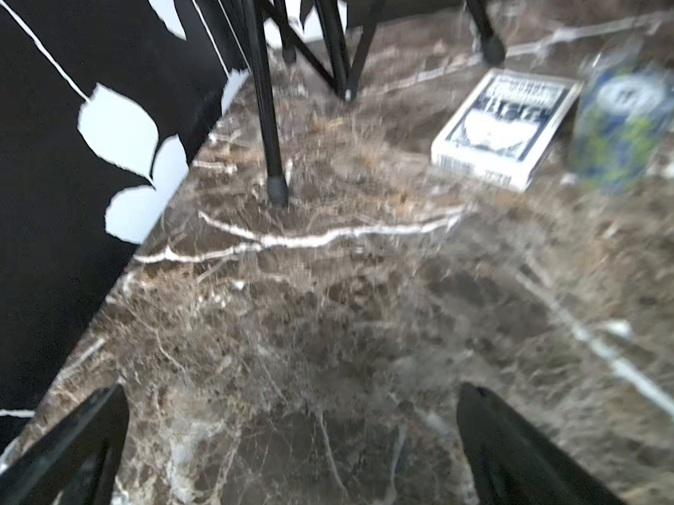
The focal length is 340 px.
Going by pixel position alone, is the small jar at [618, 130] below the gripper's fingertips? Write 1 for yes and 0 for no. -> 0
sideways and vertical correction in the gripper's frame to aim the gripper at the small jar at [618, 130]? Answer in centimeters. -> right: 17.6 cm, up: 4.4 cm
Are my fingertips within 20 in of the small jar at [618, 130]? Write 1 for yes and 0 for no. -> 1
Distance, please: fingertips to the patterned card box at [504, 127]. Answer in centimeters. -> roughly 23.5 cm
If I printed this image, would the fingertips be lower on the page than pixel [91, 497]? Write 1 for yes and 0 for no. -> 0
